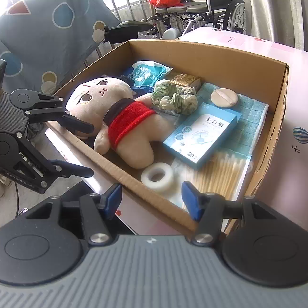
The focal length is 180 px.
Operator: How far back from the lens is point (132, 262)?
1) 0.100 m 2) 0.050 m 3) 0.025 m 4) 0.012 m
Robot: 2)
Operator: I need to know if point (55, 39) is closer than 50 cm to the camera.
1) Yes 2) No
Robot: 2)
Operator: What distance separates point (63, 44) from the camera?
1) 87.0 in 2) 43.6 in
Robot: 2)
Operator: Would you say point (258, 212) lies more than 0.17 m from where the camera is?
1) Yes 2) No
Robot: 2)
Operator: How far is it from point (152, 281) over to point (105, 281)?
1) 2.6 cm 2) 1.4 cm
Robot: 2)
